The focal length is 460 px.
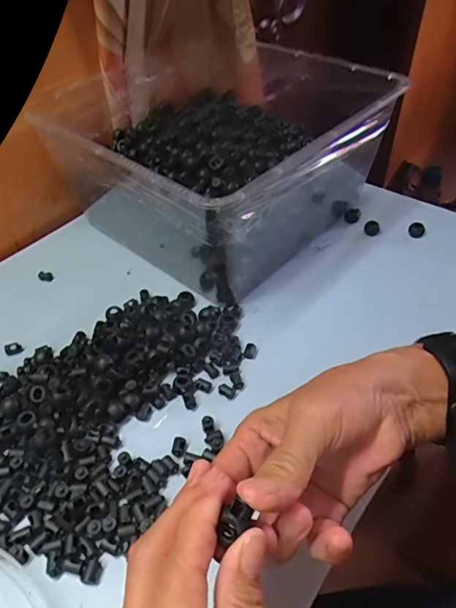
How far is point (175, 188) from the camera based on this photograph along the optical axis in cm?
36.7

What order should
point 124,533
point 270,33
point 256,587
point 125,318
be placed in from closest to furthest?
1. point 256,587
2. point 124,533
3. point 125,318
4. point 270,33

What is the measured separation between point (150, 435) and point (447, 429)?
21.8cm

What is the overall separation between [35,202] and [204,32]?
1.078ft

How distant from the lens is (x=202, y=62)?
26.35 inches

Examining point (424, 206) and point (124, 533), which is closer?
point (124, 533)

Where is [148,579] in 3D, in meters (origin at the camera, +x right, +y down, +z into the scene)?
(-0.033, 0.114, 0.191)

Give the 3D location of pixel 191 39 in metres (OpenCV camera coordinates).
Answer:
(-0.050, -0.369, 0.645)

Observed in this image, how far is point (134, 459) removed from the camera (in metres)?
0.352

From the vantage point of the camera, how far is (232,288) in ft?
1.516

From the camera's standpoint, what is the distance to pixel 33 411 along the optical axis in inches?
14.65

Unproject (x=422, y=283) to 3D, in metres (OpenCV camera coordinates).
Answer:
(0.222, -0.023, 0.529)

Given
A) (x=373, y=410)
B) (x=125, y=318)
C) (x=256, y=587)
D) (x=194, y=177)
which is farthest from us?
(x=194, y=177)

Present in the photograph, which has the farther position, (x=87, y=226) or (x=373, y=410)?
(x=87, y=226)

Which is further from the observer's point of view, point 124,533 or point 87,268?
point 87,268

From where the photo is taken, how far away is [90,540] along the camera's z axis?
307mm

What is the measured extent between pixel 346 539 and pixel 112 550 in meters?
0.171

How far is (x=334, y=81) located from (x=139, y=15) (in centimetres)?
24.6

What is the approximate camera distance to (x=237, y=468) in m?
0.249

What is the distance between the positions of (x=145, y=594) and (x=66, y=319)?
0.331 metres

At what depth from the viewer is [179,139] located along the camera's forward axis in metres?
0.536

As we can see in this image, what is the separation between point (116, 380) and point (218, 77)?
0.506 metres

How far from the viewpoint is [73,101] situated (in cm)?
54.3
